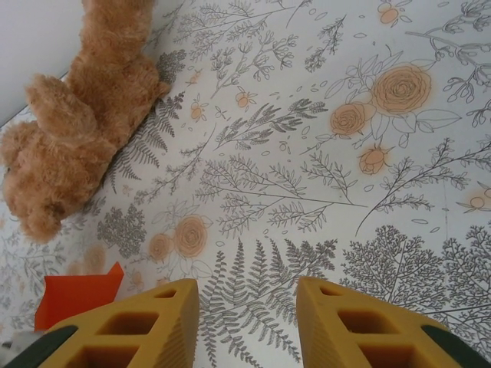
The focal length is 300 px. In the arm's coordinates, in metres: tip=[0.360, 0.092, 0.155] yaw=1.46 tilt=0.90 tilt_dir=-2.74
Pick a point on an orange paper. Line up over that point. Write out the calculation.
Orange paper: at (70, 295)
Spot straight below the gripper: (354, 281)
Gap right in the picture ~ -0.255 m
Gap up in the picture ~ -0.014 m
Picture right, in the arm's axes = (cos(yaw), sin(yaw)) = (cos(1.46), sin(1.46)) = (0.111, 0.994)
Picture up, in the arm's axes = (-sin(yaw), cos(yaw)) = (-0.994, 0.111)
Move = gap right * picture right + gap up * picture up = -0.255 * (0.111, 0.994) + (-0.014) * (-0.994, 0.111) = (-0.014, -0.255) m
Goal = tip + move = (0.360, 0.092) + (-0.014, -0.255) = (0.346, -0.163) m
Length of the move = sqrt((-0.014)**2 + (-0.255)**2) = 0.255 m
Already lined up (within 0.02 m)? 0.255 >= 0.02, so no
